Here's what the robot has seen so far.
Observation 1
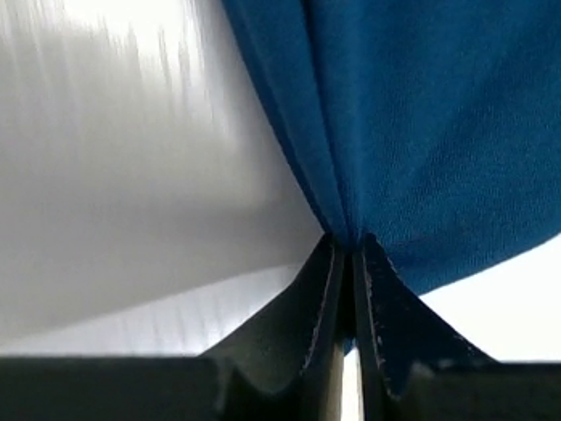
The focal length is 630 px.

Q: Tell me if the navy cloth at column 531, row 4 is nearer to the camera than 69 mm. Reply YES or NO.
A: NO
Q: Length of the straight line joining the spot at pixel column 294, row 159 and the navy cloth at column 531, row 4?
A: about 72 mm
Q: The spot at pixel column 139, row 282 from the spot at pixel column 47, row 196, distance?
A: about 26 mm
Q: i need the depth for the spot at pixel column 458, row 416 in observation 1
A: about 32 mm
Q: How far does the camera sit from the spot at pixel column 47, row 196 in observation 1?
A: about 124 mm
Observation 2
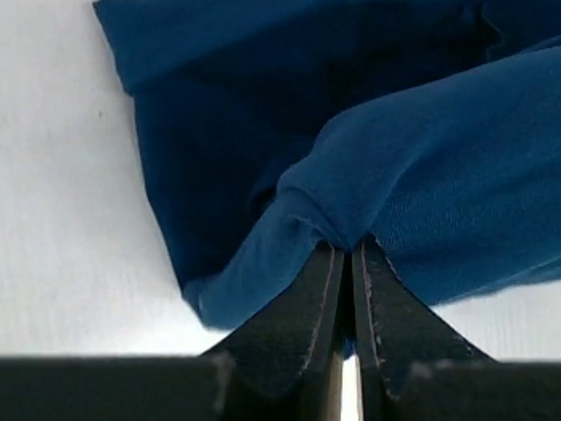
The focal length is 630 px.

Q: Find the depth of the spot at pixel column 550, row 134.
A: about 155 mm
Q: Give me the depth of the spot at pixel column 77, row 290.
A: about 279 mm
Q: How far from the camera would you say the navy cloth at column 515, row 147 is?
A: about 154 mm
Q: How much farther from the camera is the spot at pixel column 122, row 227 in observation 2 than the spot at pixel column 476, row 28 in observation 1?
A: 137 mm
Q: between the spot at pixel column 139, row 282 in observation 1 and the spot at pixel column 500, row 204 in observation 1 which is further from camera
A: the spot at pixel column 500, row 204 in observation 1
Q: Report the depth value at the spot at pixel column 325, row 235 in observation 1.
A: about 141 mm
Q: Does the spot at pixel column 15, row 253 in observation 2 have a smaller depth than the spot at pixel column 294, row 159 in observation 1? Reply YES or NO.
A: NO
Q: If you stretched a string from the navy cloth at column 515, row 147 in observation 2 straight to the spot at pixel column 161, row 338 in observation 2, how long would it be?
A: about 188 mm
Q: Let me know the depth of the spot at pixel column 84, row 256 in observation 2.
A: about 278 mm
